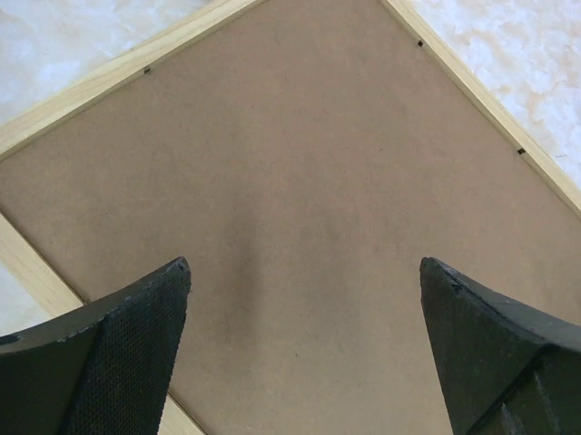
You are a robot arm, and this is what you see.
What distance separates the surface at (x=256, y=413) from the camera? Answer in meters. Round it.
Maybe 0.23 meters.
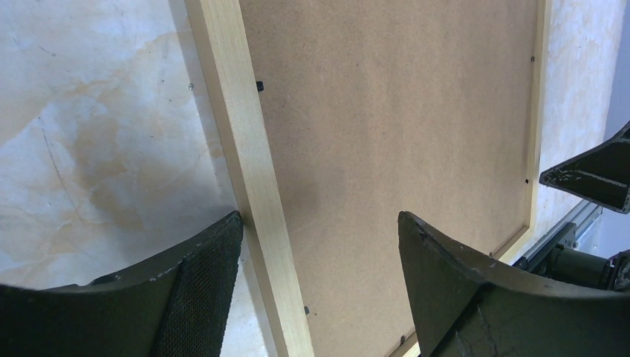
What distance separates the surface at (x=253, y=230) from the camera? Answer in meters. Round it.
Maybe 0.15 meters.
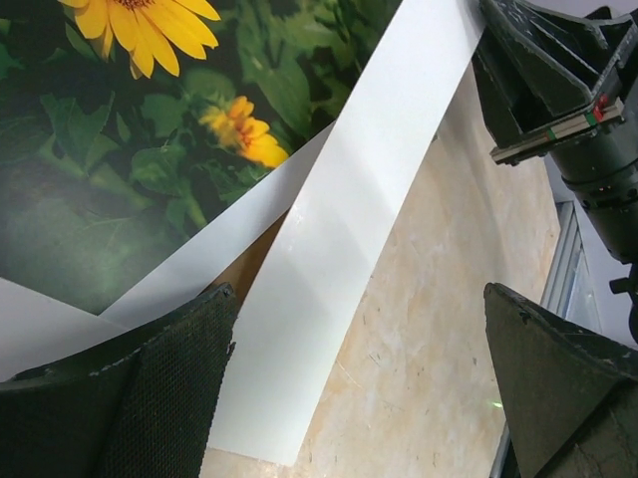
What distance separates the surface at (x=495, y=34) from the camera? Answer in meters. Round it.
Maybe 0.22 meters.
